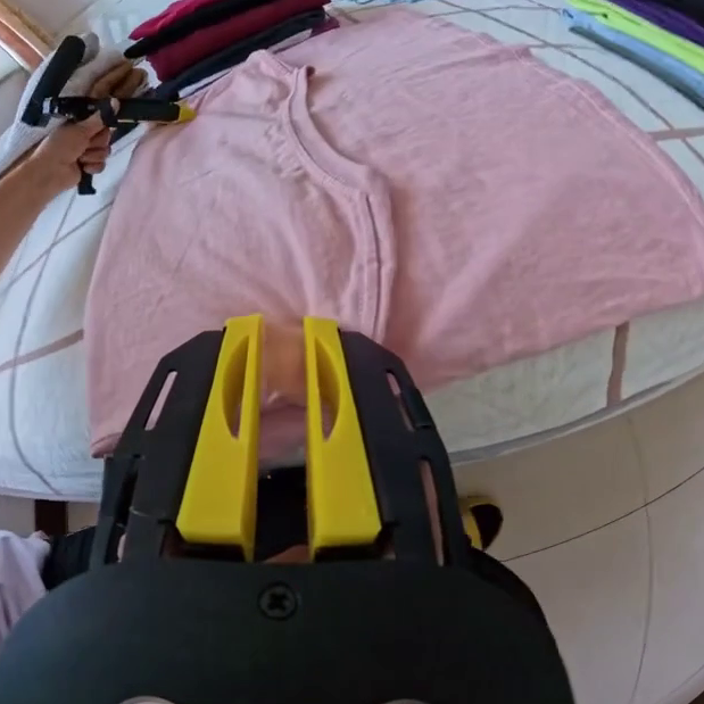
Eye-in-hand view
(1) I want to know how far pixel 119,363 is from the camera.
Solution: 18.1 centimetres
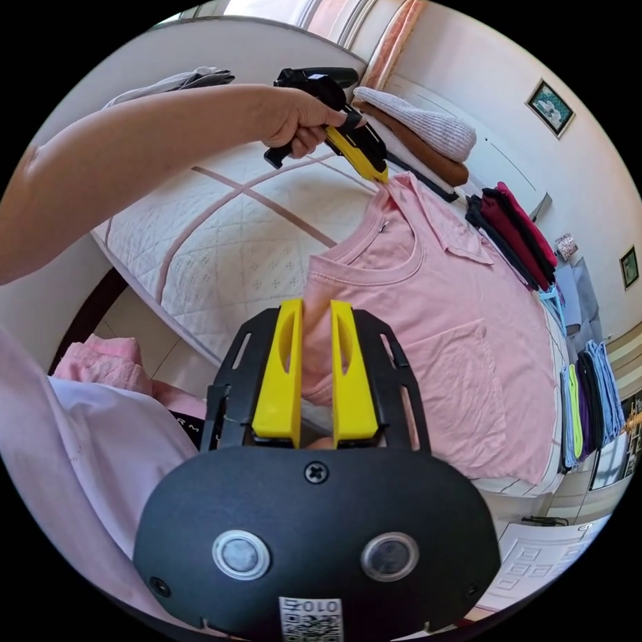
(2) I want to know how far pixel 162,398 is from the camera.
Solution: 28.0 centimetres
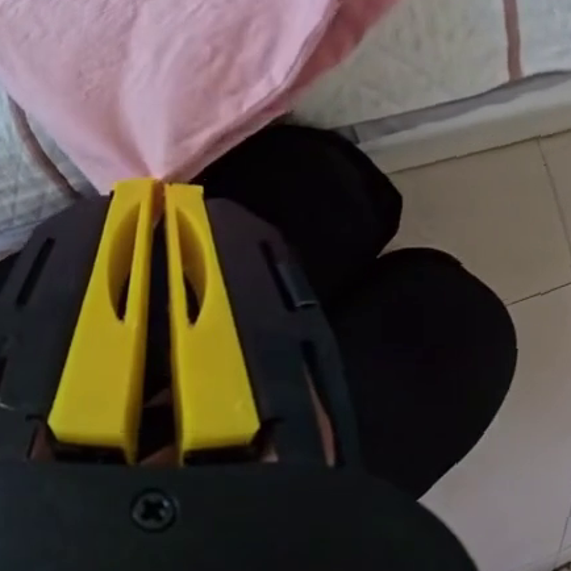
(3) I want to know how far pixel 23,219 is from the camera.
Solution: 28.2 centimetres
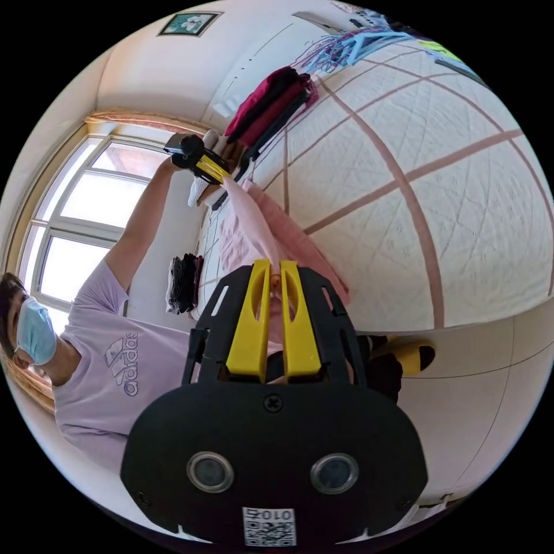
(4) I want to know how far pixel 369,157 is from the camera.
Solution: 14.8 centimetres
